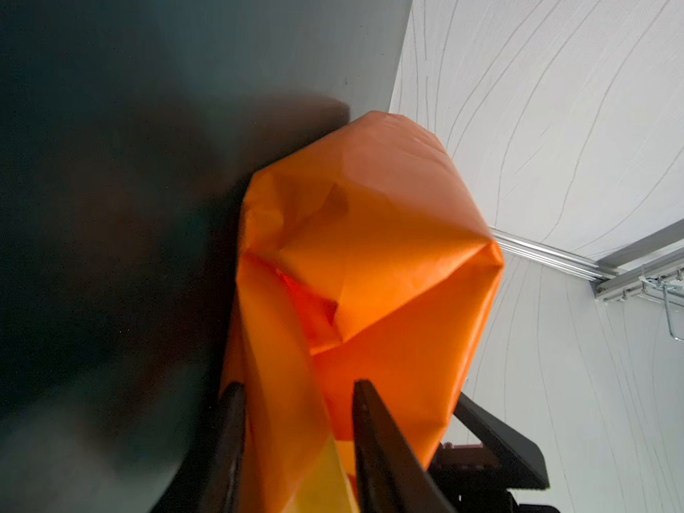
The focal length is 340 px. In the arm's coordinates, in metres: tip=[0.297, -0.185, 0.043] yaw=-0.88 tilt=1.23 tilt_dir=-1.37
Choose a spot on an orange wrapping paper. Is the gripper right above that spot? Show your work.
Orange wrapping paper: pixel (370, 267)
Where the gripper would land: (184, 350)
Gap right in the image ≈ 0.034 m
Gap up in the image ≈ 0.022 m
Image right, in the arm's axes = (cos(yaw), sin(yaw)) = (cos(-0.88), sin(-0.88)) = (0.637, -0.771)
Image up, in the arm's axes = (-sin(yaw), cos(yaw)) = (0.771, 0.637)
Move = gap right × image right + gap up × image up = 0.034 × (0.637, -0.771) + 0.022 × (0.771, 0.637) = (0.039, -0.012) m
New position = tip + move = (0.297, -0.185) + (0.039, -0.012) = (0.336, -0.197) m
Length of the move = √(0.039² + (-0.012)²) = 0.041 m
Lined up (within 0.02 m)? 0.041 ≥ 0.02, so no
